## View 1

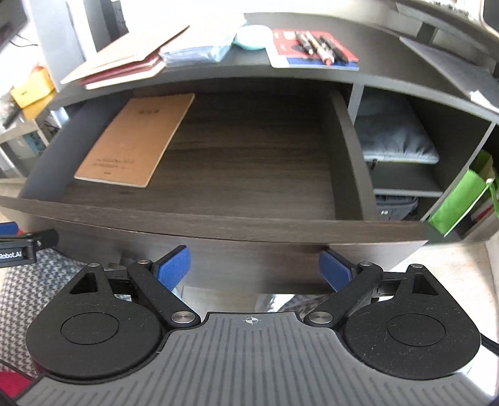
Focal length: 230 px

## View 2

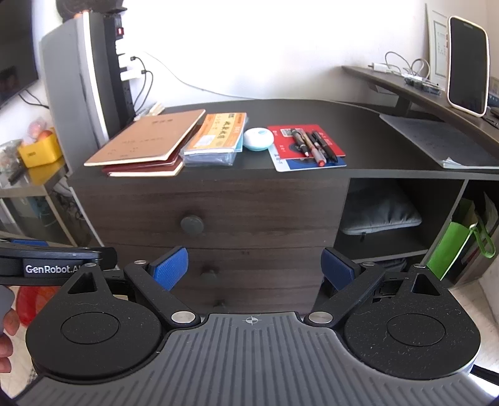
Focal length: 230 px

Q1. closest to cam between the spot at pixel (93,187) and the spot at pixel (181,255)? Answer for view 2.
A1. spot at pixel (181,255)

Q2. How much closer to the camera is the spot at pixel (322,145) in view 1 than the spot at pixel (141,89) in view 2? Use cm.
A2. 30

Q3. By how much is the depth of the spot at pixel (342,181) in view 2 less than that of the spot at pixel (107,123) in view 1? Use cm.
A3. 7

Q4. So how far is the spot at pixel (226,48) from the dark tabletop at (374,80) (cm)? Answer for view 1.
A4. 21

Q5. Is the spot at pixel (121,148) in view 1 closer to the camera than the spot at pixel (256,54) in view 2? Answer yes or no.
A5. yes

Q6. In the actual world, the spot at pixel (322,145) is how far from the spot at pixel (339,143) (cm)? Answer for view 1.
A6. 9

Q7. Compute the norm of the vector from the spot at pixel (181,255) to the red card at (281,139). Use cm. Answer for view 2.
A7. 37

